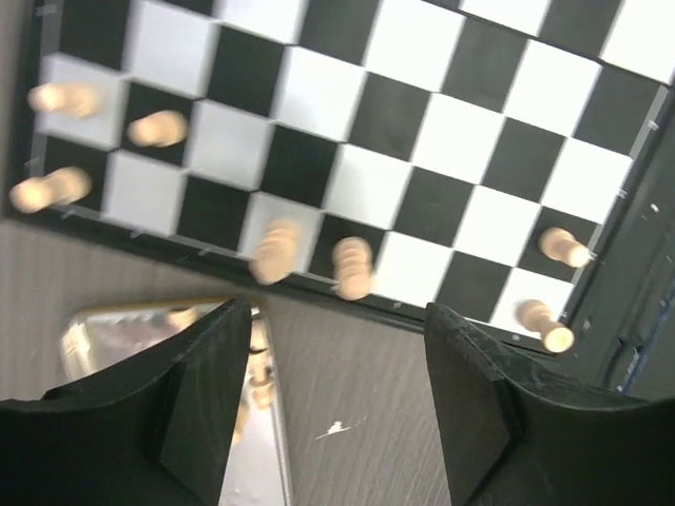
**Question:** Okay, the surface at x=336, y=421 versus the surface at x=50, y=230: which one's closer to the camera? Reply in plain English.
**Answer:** The surface at x=50, y=230 is closest.

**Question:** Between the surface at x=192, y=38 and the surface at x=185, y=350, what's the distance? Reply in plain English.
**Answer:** I'd say 169 millimetres.

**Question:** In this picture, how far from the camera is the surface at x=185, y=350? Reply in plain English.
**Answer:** Depth: 98 millimetres.

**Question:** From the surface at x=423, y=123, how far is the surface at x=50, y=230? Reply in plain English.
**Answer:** Just about 198 millimetres.

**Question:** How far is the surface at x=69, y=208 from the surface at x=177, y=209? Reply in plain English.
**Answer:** Just about 56 millimetres.

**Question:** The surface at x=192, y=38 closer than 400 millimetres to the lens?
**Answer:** Yes

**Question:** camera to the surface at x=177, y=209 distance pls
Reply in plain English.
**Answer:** That's 233 millimetres.

